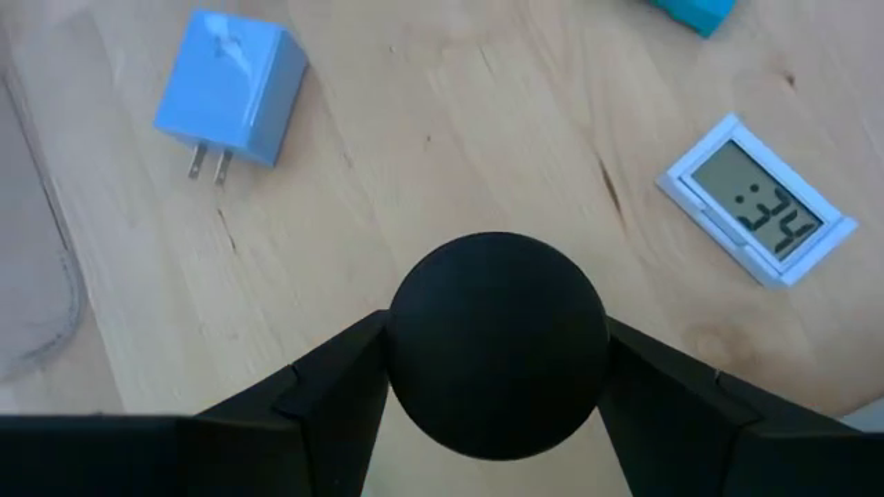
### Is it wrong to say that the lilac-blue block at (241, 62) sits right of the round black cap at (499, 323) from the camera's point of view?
yes

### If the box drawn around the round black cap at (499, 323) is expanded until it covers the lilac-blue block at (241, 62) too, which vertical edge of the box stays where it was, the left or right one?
right

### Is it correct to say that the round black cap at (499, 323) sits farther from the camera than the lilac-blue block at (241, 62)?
no

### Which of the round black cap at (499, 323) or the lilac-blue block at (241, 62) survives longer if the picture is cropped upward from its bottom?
the lilac-blue block

